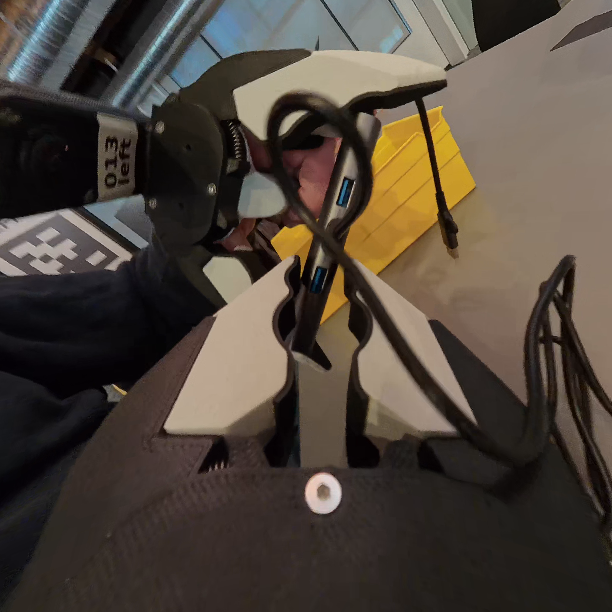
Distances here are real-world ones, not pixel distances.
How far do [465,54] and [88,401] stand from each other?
565.6cm

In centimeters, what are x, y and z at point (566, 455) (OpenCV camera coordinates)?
(12.2, 6.9, 13.8)

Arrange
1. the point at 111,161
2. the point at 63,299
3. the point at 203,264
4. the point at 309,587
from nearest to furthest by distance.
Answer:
the point at 309,587 < the point at 111,161 < the point at 203,264 < the point at 63,299

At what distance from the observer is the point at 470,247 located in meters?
0.28

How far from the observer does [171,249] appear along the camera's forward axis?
0.598 feet

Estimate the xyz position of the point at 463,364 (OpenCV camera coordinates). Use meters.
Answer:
(0.042, 0.015, 0.078)

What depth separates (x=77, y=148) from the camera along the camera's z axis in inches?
4.70

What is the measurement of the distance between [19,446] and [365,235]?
1.177ft

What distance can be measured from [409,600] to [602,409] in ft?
0.53

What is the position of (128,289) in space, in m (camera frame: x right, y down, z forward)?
(-0.205, -0.022, 0.357)

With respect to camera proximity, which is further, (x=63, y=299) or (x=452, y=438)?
(x=63, y=299)

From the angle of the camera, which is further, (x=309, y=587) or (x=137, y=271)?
(x=137, y=271)

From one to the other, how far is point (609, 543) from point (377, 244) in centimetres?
30.2

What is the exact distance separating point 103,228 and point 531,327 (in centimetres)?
89.0

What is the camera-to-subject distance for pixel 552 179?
254mm

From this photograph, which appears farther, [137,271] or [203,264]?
[137,271]

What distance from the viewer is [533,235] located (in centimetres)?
23.2

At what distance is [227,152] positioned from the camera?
0.15 meters

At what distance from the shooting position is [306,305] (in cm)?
13.6

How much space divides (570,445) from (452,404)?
125mm

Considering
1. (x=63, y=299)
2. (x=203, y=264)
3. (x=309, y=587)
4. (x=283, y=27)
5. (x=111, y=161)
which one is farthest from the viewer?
(x=283, y=27)

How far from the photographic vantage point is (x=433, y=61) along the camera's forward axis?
4.14 meters

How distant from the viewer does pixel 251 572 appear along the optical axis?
0.04m
